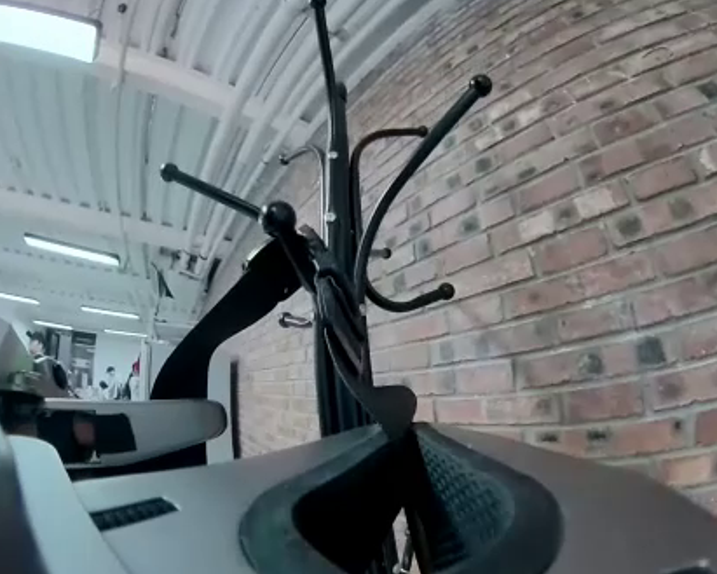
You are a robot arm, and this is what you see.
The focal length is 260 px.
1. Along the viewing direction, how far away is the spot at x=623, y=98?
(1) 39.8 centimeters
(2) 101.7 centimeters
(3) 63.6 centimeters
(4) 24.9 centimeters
4
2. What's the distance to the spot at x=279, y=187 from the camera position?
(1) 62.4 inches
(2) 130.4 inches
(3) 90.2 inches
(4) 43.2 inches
1
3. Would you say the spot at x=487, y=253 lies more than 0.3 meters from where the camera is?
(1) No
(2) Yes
2
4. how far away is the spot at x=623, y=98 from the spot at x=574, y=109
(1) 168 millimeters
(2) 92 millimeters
2
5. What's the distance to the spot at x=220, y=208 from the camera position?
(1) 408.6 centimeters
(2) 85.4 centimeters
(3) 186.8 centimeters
3
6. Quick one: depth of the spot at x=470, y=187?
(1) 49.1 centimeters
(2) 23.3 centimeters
1
